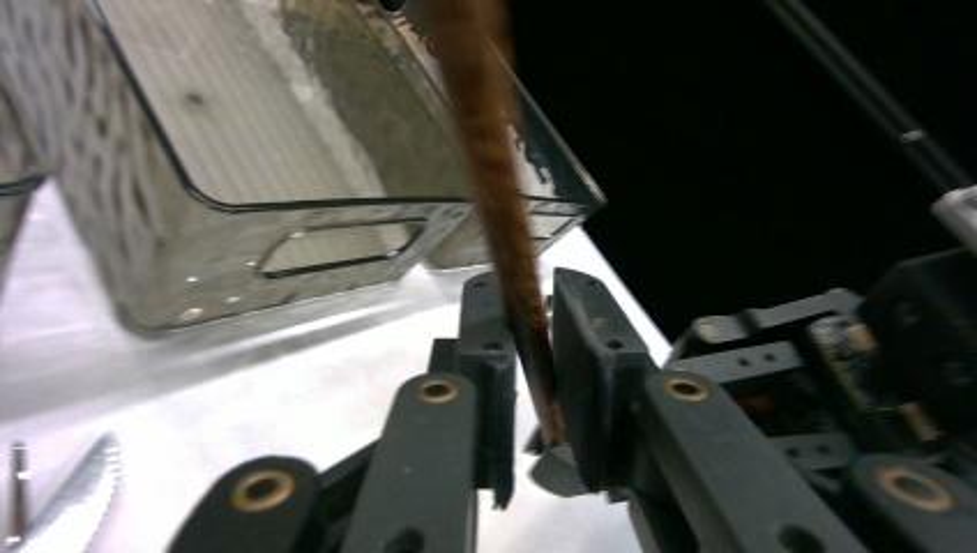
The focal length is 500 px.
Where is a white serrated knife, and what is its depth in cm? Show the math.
Location: (70, 494)
Edge pixels: (58, 490), (100, 523)
Apparent size = √((100 - 58)² + (523 - 490)²) = 53 px
True size ≈ 1.5 cm
Depth = focal length · true size / apparent size = 500 · 1.5 / 53 = 14.2 cm
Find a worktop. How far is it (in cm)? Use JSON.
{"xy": [286, 381], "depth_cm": 21.2}
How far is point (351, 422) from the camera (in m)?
0.221
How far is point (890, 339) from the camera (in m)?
0.154
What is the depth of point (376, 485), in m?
0.053
